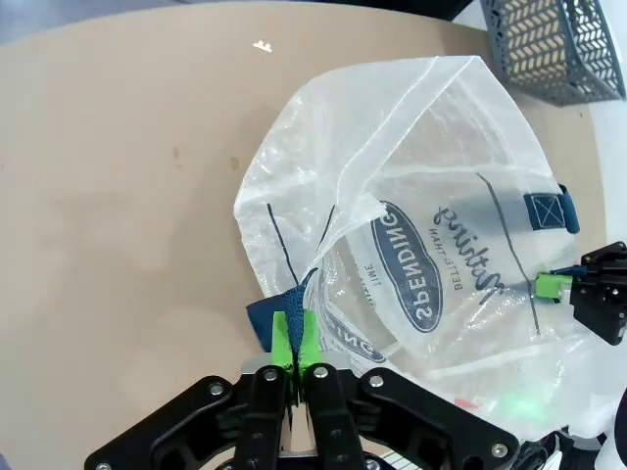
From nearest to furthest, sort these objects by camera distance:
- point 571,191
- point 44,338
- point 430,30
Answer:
point 44,338, point 430,30, point 571,191

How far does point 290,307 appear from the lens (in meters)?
0.144

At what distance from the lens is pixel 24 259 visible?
267mm

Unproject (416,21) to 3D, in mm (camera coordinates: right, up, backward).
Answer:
(136, 329, -412)

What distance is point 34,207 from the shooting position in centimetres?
26.9

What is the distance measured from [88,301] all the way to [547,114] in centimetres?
73.9

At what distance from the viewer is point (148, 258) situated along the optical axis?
0.316 metres

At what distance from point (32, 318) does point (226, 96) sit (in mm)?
308

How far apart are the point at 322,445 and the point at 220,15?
1.359 feet

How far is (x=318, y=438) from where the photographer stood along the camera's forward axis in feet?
0.267

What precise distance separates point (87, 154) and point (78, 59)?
0.113 meters

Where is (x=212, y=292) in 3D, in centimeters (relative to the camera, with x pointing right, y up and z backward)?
(-10.8, -3.8, -34.0)

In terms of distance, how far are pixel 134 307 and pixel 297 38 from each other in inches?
13.48

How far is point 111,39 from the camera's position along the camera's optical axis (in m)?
0.283

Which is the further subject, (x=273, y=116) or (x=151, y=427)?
(x=273, y=116)

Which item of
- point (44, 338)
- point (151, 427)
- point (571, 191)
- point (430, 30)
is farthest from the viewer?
point (571, 191)

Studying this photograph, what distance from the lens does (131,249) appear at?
31.0 cm

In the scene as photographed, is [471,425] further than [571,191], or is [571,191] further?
[571,191]

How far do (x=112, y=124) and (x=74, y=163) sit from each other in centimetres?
5.4

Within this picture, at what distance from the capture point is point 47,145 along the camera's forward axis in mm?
270

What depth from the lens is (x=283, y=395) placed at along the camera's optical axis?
0.098 m

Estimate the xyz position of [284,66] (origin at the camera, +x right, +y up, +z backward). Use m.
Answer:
(-0.040, 0.208, -0.354)

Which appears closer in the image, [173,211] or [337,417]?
[337,417]
